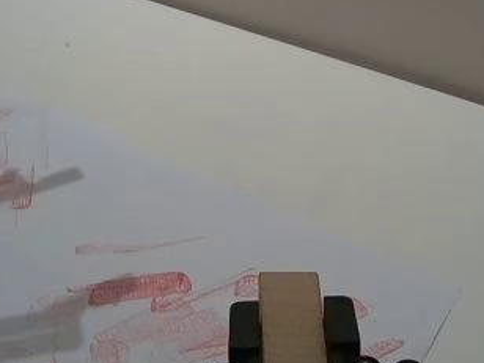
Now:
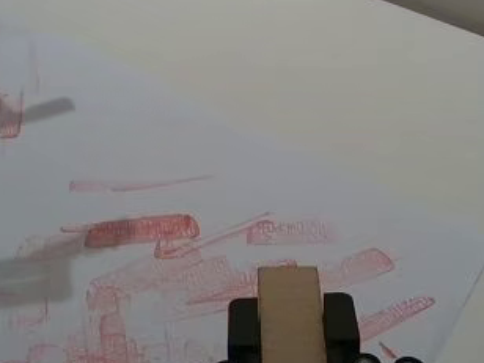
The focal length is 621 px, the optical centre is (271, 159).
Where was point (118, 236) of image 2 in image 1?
[119, 293]
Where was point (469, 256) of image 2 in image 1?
[435, 300]
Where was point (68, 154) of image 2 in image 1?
[73, 221]
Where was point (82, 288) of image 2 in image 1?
[86, 341]
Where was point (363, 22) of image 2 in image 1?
[341, 89]
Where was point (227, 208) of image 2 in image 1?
[216, 264]
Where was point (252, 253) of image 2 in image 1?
hidden
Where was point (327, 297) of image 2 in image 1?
on the gripper
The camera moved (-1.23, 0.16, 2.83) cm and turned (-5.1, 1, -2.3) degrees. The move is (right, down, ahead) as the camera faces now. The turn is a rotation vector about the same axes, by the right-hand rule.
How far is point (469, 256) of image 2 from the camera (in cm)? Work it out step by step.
Match in image 1: (435, 300)
Lens distortion: small
Without the rotation = (435, 300) rotated by (5.1, -1, 2.3) degrees = (416, 248)
Shift in x = 416 - 469 = -53 px
Pixels from centre = 416 - 271 = 145 px
Depth = (focal length * move right - pixels from centre * move ahead) / shift = (621 * (-1.23) - 145 * 2.83) / (-53) = (-763.83 - 410.35) / (-53) = -1174.18 / (-53) = 22.2 cm
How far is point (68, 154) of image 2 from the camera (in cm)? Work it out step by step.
Match in image 1: (73, 221)
Lens distortion: small
Without the rotation = (73, 221) rotated by (5.1, -1, 2.3) degrees = (61, 158)
Shift in x = 61 - 68 = -7 px, too small to triangulate
Depth: about 25.7 cm
